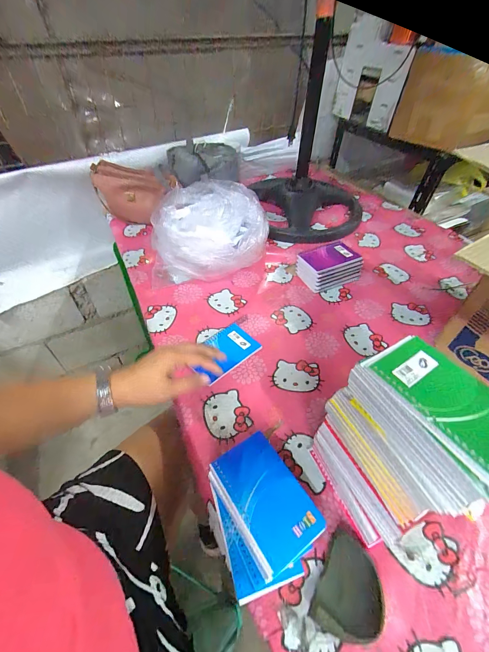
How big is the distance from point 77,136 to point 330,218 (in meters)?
0.97

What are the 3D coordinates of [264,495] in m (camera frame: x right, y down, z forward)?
(0.024, 0.206, 0.353)

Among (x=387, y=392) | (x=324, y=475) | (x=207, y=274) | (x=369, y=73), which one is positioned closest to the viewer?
(x=387, y=392)

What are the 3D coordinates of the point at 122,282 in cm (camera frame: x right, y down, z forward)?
(-46.2, -16.3, 110.1)

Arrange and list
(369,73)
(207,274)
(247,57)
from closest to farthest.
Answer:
(207,274) < (247,57) < (369,73)

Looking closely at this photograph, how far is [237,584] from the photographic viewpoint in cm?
33.6

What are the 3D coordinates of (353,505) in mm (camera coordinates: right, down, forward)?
(134, 221, 359)

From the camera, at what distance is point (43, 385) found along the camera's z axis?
0.34 meters

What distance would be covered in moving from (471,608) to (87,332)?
1.26 m

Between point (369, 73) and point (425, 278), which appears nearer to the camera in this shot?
point (425, 278)

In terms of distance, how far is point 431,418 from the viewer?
234mm

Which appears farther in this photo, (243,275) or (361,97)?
(361,97)

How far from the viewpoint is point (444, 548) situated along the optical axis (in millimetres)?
360

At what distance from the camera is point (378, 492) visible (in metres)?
0.31

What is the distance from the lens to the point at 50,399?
34.0 centimetres

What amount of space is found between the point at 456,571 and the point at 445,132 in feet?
3.42

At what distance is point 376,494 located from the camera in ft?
1.04

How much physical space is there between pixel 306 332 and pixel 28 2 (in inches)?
52.87

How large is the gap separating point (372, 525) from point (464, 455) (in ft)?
0.57

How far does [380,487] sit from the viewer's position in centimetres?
30.9

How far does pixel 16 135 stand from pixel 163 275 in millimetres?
589

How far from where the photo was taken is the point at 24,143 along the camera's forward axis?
812 mm

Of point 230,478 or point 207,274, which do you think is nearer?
point 230,478
